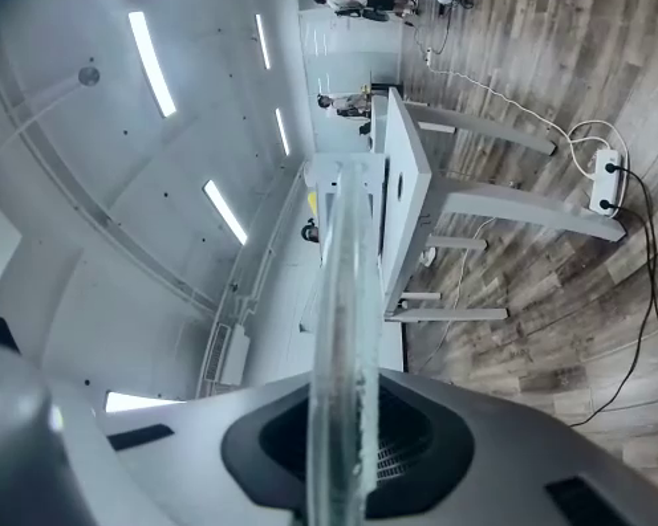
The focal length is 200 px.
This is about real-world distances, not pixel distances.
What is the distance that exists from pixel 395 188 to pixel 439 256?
165.2 centimetres

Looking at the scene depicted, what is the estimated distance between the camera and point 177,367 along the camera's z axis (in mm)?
2370

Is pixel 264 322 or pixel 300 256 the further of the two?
pixel 300 256

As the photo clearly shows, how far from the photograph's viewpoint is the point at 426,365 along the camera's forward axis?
196.6 centimetres

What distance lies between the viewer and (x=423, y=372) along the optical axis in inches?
79.46

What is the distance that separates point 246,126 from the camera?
3.837 m

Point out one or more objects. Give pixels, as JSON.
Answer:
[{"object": "turntable plate", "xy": [338, 390]}]

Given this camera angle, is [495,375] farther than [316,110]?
No

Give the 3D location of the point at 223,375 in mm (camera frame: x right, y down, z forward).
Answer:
(-1694, 1727, 2710)

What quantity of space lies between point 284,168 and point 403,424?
615.8cm

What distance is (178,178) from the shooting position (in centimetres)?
260.4

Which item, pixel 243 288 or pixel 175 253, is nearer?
pixel 175 253

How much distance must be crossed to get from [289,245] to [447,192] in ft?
14.317

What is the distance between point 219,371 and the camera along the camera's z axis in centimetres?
268.9

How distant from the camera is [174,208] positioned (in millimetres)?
2627

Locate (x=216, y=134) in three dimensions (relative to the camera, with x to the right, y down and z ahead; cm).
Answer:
(-208.8, -235.2, 314.2)

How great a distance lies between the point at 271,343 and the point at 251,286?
3.684ft

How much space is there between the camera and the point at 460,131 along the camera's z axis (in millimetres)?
1252
